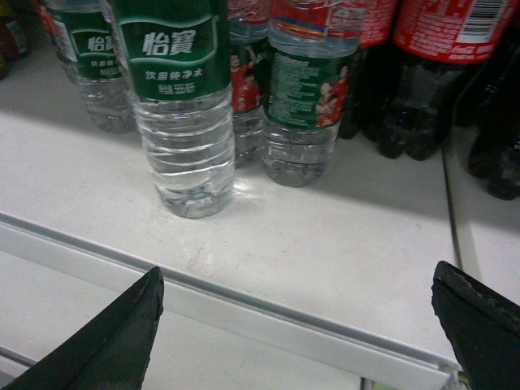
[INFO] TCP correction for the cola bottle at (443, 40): right 11.6 cm, up 5.5 cm
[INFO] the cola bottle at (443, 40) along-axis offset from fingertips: 18.7 cm
